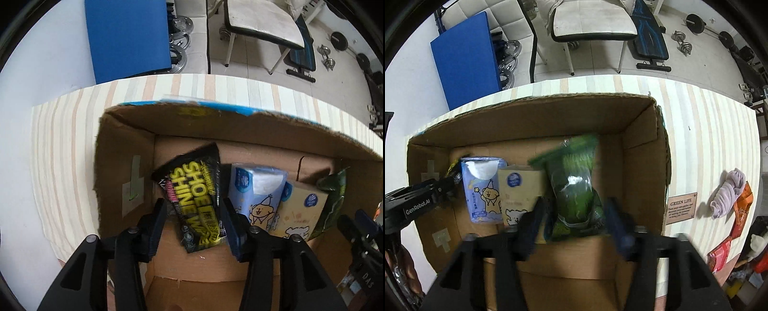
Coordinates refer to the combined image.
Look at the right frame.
What's the z-distance of the cardboard box @ x=646, y=153 from the camera? In mm, please. Just the number.
=> 113
Depth to the green bag @ x=576, y=191, please. In mm, please. Just the number.
=> 141
What's the straight distance from the blue tissue pack @ x=482, y=188 over to the tan tissue pack @ x=518, y=191? In mm, please. Just the number.
=> 70
Determine whether the tan tissue pack @ x=518, y=191 is located at a distance greater than 100 millimeters from the camera.
=> yes
